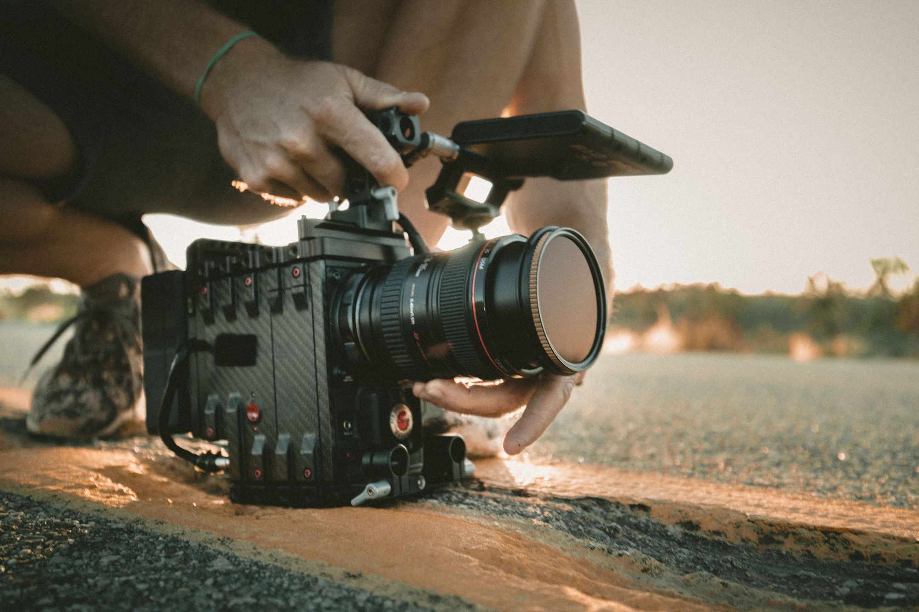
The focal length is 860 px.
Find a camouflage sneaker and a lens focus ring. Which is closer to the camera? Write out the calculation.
Camouflage sneaker: at (93, 367), depth: about 84.2 cm
Lens focus ring: at (459, 311), depth: about 50.9 cm
Comparison: 50.9 < 84.2
Closer to the camera: lens focus ring
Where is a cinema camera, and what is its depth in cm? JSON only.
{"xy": [377, 318], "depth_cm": 53.6}
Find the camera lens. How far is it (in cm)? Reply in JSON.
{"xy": [477, 310], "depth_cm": 50.3}
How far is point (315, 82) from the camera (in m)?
0.584
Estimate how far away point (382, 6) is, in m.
0.884
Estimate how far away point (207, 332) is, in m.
0.615
